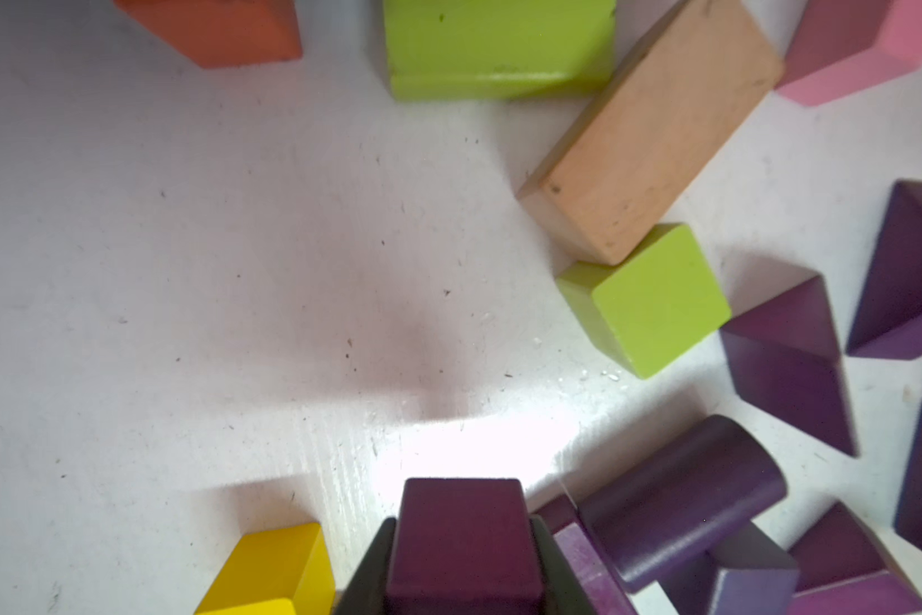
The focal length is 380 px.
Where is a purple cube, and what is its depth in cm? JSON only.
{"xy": [607, 596], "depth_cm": 13.6}
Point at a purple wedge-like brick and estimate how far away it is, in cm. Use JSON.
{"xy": [466, 575], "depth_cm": 7.4}
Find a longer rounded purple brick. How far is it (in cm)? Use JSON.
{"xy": [685, 498], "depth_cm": 11.8}
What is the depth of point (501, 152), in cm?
11.4
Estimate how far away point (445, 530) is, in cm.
8.4
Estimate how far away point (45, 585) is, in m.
0.135
